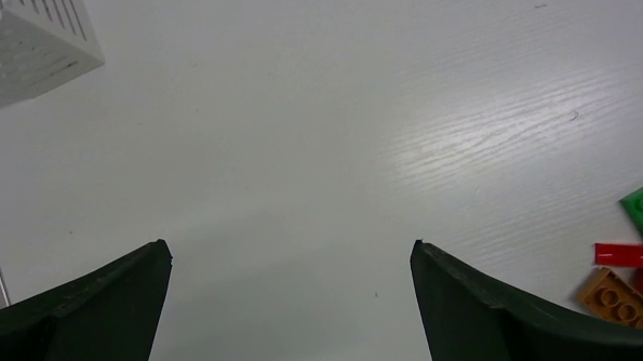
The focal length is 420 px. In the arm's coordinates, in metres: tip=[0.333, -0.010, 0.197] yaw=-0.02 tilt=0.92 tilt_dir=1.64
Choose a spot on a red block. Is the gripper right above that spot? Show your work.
Red block: at (614, 255)
Spot straight below the gripper: (326, 233)
Gap right in the picture: about 0.214 m
Gap up in the picture: about -0.017 m
Picture right, in the arm's axes = (cos(yaw), sin(yaw)) = (cos(-0.02), sin(-0.02)) = (1.000, -0.020)
Picture up, in the arm's axes = (-sin(yaw), cos(yaw)) = (0.020, 1.000)
Move = gap right * picture right + gap up * picture up = 0.214 * (1.000, -0.020) + (-0.017) * (0.020, 1.000) = (0.214, -0.021) m
New position = tip + move = (0.333, -0.010) + (0.214, -0.021) = (0.547, -0.031) m
Distance to move = sqrt(0.214^2 + (-0.021)^2) = 0.215 m
Lined up (within 0.02 m)? 0.215 >= 0.02, so no
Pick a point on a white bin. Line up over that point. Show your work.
White bin: at (26, 36)
Spot straight below the gripper: (326, 233)
Gap right in the picture: about -0.191 m
Gap up in the picture: about 0.132 m
Picture right, in the arm's axes = (cos(yaw), sin(yaw)) = (cos(-0.02), sin(-0.02)) = (1.000, -0.020)
Picture up, in the arm's axes = (-sin(yaw), cos(yaw)) = (0.020, 1.000)
Move = gap right * picture right + gap up * picture up = -0.191 * (1.000, -0.020) + 0.132 * (0.020, 1.000) = (-0.188, 0.136) m
New position = tip + move = (0.333, -0.010) + (-0.188, 0.136) = (0.145, 0.126) m
Distance to move = sqrt((-0.188)^2 + 0.136^2) = 0.232 m
Lined up before the move (within 0.02 m)? 0.232 >= 0.02, so no
